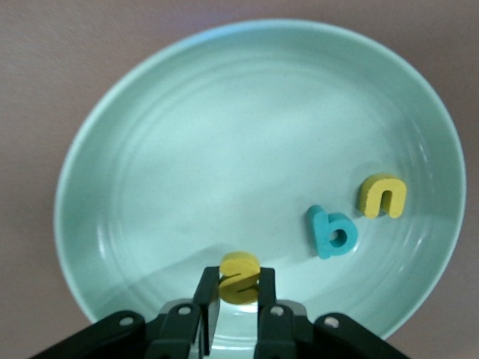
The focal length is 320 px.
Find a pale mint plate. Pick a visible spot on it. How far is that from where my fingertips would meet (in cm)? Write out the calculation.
Where the fingertips would meet: pixel (240, 288), depth ≈ 16.4 cm
Pale mint plate: pixel (255, 122), depth ≈ 15.8 cm
Ahead = object depth - fingertip depth = 15.8 - 16.4 = -0.6 cm
Right of the fingertips ≈ 0.8 cm
Down from the fingertips ≈ -8.3 cm
Total distance = √(ahead² + right² + down²) = √((-0.6)² + 0.8² + (-8.3)²) = 8.4 cm
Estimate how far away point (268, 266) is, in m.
0.188
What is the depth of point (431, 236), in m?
0.180
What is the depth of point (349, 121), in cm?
16.4
